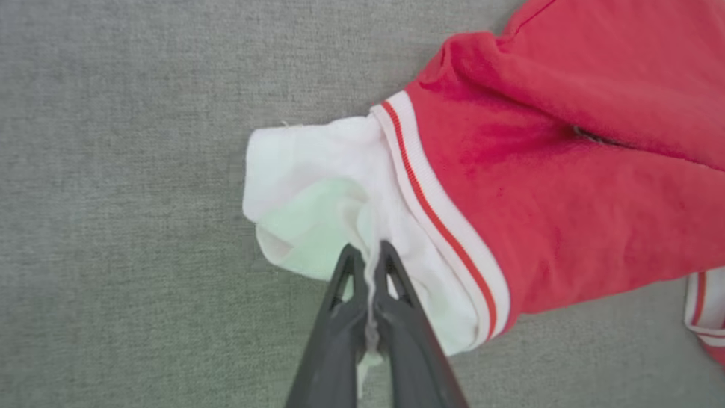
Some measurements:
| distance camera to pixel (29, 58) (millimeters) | 138 |
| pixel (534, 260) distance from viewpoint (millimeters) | 139 |
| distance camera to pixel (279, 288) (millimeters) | 144 |
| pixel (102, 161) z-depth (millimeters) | 137 |
